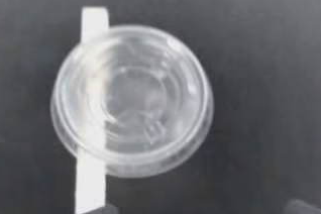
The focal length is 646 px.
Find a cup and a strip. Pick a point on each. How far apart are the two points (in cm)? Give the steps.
Cup: at (131, 101), depth ≈ 21.0 cm
Strip: at (93, 166), depth ≈ 20.9 cm
Gap across the image ≈ 2.4 cm
Depth gap = 21.0 - 20.9 = 0.1 cm
Straight-line distance = √(gap across the image² + depth gap²) = √(2.4² + 0.1²) = 2.4 cm
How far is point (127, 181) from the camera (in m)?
0.208
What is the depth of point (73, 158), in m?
0.210
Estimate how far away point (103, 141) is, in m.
0.207
